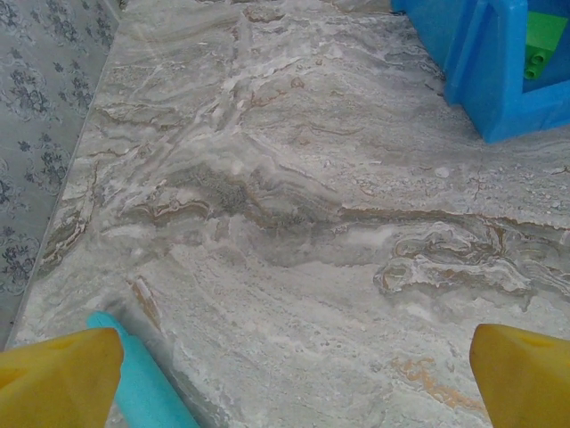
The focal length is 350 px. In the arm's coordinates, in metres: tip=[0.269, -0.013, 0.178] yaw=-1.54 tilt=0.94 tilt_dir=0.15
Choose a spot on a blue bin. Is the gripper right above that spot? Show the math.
Blue bin: pixel (474, 37)
Going straight down, the gripper lands at: (333, 376)
Error right in the picture: about 0.113 m
Error up in the picture: about 0.207 m
Picture right, in the arm's axes = (cos(yaw), sin(yaw)) = (cos(-1.54), sin(-1.54)) = (0.031, -1.000)
Picture up, in the arm's axes = (-sin(yaw), cos(yaw)) = (1.000, 0.031)
Move = error right * picture right + error up * picture up = 0.113 * (0.031, -1.000) + 0.207 * (1.000, 0.031) = (0.211, -0.107) m
Goal = tip + move = (0.269, -0.013) + (0.211, -0.107) = (0.480, -0.120) m
Length of the move = sqrt(0.211^2 + (-0.107)^2) = 0.237 m
Lined up (within 0.02 m)? 0.237 >= 0.02, so no
